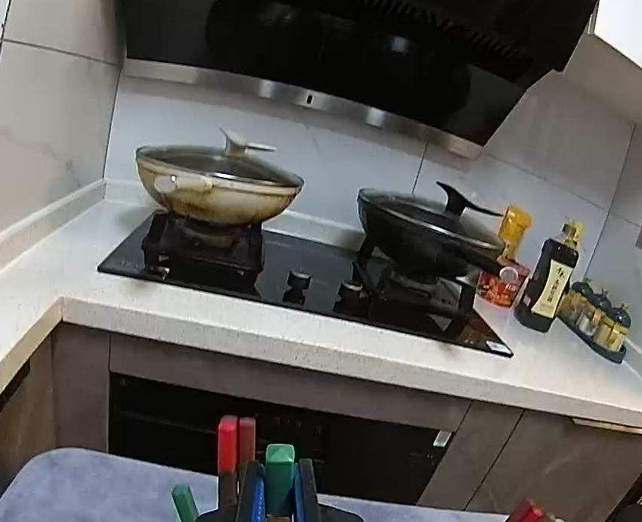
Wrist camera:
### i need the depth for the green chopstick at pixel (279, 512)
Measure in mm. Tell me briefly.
Its depth is about 107 mm.

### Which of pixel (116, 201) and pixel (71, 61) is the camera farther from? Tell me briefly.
pixel (116, 201)

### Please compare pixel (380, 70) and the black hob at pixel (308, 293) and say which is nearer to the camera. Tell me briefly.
The closer one is the black hob at pixel (308, 293).

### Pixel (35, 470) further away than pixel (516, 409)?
No

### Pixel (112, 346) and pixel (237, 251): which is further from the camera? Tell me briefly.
That would be pixel (237, 251).

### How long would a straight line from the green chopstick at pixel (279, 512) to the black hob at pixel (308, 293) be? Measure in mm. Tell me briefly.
Roughly 714 mm in a straight line.

